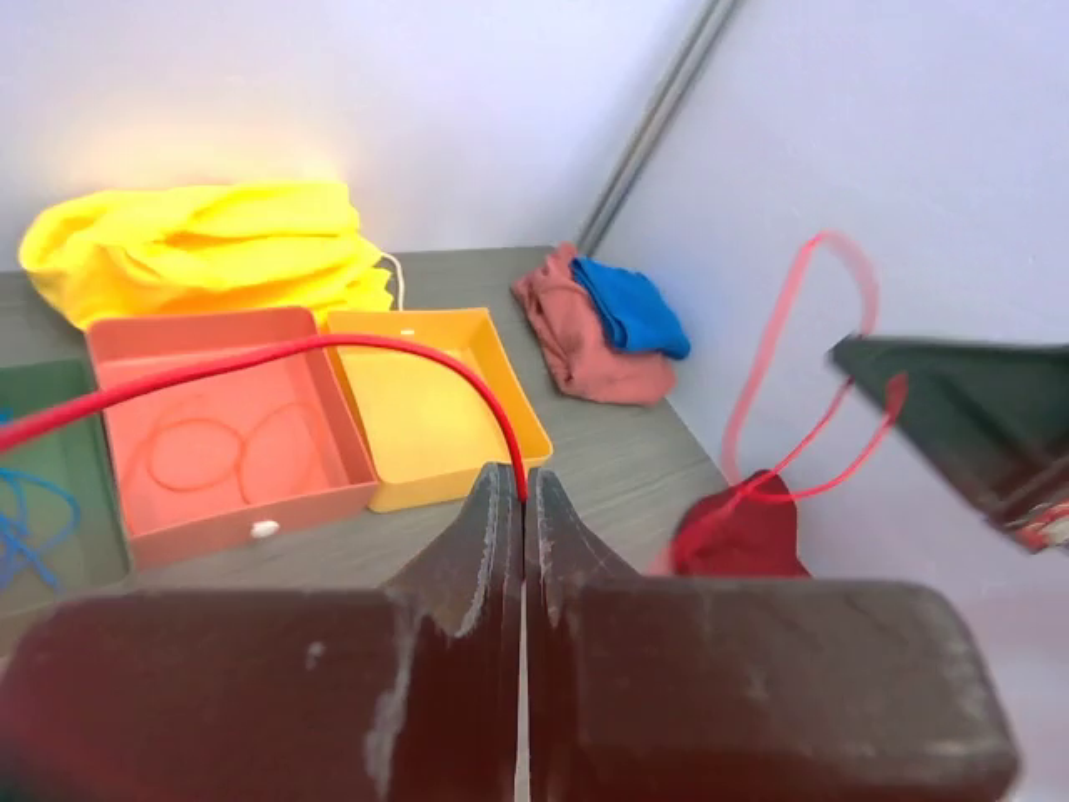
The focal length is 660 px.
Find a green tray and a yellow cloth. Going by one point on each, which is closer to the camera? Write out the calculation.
Green tray: at (69, 458), depth ≈ 52.0 cm
Yellow cloth: at (246, 246), depth ≈ 59.6 cm
Comparison: 52.0 < 59.6
Closer: green tray
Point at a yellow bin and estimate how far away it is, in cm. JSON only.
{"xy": [431, 433], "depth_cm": 68.0}
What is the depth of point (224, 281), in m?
0.566
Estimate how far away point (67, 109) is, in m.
0.527
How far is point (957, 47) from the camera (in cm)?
59.5
